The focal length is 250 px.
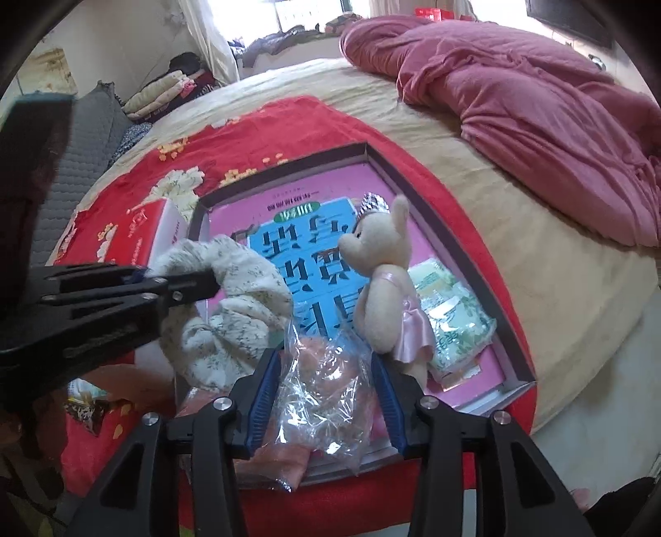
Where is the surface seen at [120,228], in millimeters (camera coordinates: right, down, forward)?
(-212, -62, 190)

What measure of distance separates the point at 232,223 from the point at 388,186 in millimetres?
181

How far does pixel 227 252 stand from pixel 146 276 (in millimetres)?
55

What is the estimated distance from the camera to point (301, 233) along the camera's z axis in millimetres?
243

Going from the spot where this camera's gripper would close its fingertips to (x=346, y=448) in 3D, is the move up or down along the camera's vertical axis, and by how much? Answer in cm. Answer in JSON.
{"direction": "down", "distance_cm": 3.8}

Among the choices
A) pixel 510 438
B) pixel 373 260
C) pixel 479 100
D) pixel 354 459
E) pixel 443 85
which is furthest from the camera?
pixel 443 85

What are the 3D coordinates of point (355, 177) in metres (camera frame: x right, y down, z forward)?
(0.032, -0.131, 0.276)

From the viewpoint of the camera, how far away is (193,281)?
132 millimetres

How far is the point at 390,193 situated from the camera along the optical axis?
25.2cm

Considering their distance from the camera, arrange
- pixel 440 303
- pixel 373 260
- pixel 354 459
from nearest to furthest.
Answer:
pixel 354 459, pixel 373 260, pixel 440 303

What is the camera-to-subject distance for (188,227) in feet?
0.80

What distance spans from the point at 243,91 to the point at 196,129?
519mm

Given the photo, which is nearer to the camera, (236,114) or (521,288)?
(521,288)

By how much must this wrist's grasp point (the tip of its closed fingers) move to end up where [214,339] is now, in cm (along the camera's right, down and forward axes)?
(-6.5, -0.8, 0.2)

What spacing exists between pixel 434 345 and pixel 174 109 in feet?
6.79

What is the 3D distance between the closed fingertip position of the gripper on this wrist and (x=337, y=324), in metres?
0.06

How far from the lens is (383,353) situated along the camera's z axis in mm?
109

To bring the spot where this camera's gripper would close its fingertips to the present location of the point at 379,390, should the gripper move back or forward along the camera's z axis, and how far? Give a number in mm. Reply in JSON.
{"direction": "back", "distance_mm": 30}

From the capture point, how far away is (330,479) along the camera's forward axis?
0.10 meters

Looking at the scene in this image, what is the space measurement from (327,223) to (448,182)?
156mm

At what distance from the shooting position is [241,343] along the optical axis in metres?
0.13

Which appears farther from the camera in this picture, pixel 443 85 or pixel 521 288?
pixel 443 85

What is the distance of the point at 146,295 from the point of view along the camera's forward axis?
3.47 inches

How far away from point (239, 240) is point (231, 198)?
73mm

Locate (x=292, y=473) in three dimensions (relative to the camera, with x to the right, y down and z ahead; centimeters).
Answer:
(-1.8, 9.5, 10.5)

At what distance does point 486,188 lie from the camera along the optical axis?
0.799 ft
